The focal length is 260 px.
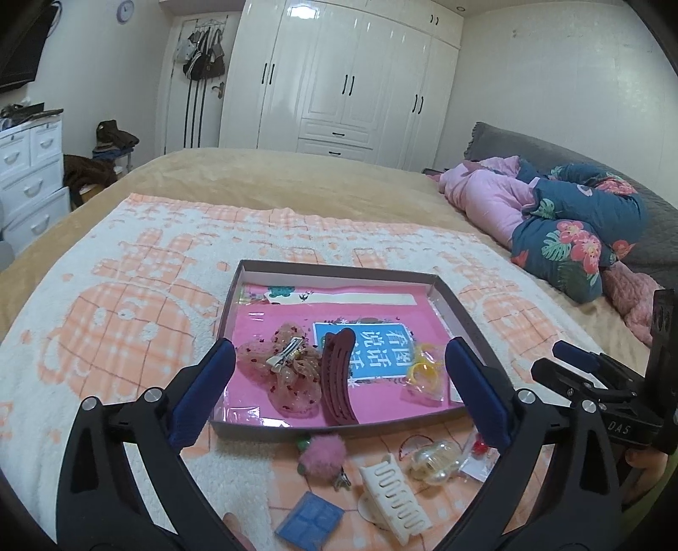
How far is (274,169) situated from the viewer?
3.325 ft

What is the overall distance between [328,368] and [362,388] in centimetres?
4.3

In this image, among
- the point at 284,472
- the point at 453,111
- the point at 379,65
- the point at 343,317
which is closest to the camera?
the point at 284,472

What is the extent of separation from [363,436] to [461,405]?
0.391ft

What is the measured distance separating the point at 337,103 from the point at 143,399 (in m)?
2.754

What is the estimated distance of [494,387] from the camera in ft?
0.232

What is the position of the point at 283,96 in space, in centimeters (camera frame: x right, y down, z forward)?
(-53.3, -166.9, 207.9)

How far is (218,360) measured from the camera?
0.090 metres

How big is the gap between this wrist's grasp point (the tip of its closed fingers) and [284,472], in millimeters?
133

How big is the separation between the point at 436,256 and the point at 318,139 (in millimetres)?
2284

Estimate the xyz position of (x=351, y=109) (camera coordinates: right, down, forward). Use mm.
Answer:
(130, -1619, 2282)

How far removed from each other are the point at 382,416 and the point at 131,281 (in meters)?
0.362

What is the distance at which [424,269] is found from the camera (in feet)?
1.560

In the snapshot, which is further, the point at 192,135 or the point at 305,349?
the point at 192,135

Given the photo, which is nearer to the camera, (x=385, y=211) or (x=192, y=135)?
(x=385, y=211)

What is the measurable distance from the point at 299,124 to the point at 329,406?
2.613 m

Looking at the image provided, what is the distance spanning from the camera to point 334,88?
6.981ft

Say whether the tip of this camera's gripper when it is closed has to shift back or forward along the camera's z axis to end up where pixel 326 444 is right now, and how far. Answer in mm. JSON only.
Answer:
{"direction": "forward", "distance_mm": 29}

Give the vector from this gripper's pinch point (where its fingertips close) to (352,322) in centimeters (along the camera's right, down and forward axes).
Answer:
(1.8, 3.1, 19.7)

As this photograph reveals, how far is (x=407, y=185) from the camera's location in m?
1.293

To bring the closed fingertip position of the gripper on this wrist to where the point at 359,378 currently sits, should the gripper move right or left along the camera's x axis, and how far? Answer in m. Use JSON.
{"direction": "right", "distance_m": 0.022}

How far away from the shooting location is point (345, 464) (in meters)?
0.173

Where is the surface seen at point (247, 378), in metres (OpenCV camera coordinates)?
(-0.088, 0.105, 0.226)

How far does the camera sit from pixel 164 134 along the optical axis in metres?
2.333

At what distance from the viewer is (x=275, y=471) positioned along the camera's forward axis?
0.155m

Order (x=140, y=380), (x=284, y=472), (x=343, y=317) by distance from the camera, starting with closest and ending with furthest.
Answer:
(x=284, y=472) → (x=140, y=380) → (x=343, y=317)

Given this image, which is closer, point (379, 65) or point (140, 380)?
point (140, 380)
